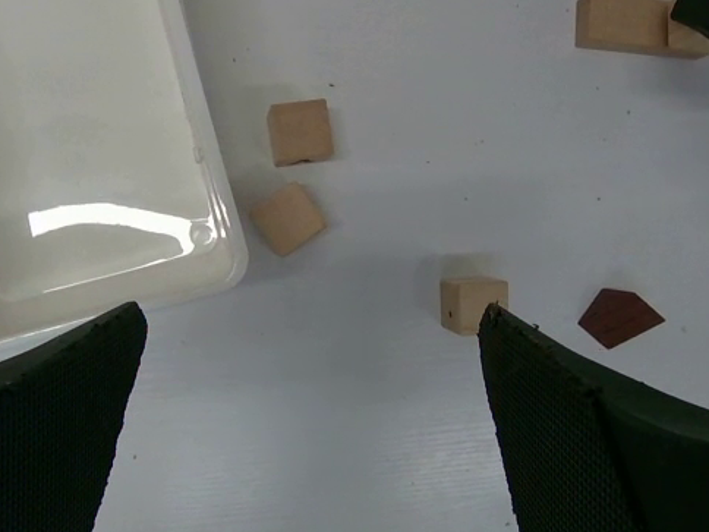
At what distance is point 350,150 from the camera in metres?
0.335

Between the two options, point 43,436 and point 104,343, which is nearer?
point 43,436

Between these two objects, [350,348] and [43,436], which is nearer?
[43,436]

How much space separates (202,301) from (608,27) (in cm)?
29.4

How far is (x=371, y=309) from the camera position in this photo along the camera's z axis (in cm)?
34.2

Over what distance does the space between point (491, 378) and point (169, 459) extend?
24.0cm

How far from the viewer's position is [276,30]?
1.056 ft

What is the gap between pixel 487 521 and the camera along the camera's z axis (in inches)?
14.42

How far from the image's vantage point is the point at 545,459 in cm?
10.6

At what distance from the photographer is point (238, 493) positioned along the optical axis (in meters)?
0.330

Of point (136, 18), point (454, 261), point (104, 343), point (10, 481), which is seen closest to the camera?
point (10, 481)

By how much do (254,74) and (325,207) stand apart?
8.6 centimetres

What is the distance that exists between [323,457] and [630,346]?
0.696 feet

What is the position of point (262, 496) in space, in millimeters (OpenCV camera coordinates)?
(-53, 133, 334)

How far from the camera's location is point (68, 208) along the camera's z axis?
30.1 centimetres

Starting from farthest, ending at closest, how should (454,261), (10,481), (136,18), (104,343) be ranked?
(454,261) > (136,18) > (104,343) > (10,481)

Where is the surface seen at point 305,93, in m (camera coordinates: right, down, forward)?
(-0.028, -0.099, 0.327)

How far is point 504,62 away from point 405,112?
0.072 m

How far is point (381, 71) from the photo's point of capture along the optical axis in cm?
33.7

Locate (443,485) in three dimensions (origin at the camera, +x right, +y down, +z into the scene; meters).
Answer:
(0.054, 0.135, 0.358)

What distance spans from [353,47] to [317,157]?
0.247 feet

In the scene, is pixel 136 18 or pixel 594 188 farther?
pixel 594 188

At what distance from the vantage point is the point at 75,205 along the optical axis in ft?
0.991
